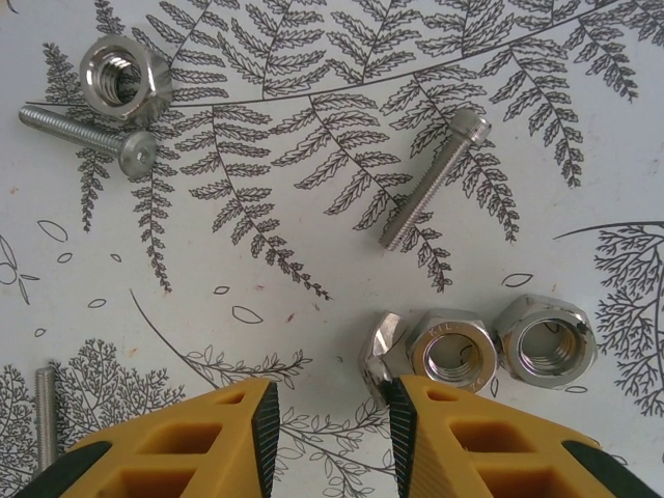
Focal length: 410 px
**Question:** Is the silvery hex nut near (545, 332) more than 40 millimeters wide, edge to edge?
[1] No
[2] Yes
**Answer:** [1]

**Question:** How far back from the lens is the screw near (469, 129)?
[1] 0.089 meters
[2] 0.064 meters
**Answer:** [1]

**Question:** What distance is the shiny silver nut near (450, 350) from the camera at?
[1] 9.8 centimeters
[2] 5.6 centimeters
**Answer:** [1]

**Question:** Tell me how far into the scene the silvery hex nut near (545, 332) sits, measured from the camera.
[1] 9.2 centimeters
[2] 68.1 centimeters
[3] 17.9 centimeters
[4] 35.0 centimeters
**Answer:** [1]

